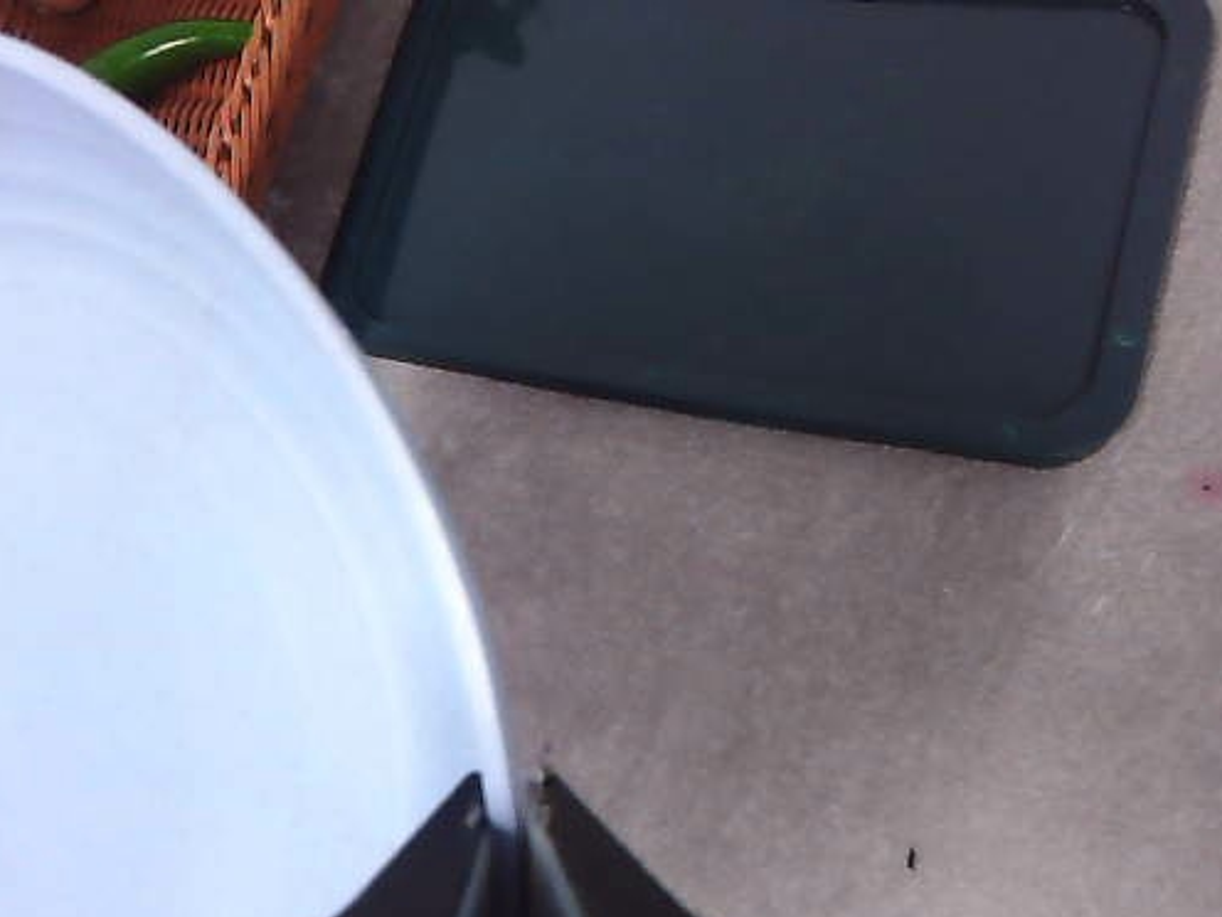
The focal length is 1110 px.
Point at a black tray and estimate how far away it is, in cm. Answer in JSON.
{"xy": [865, 220], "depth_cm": 35.7}
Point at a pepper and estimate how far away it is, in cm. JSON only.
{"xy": [158, 55], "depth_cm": 43.8}
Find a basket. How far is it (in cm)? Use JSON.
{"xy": [235, 109], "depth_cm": 36.0}
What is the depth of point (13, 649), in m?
0.178
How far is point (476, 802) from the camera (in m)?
0.119
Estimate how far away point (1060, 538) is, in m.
0.321
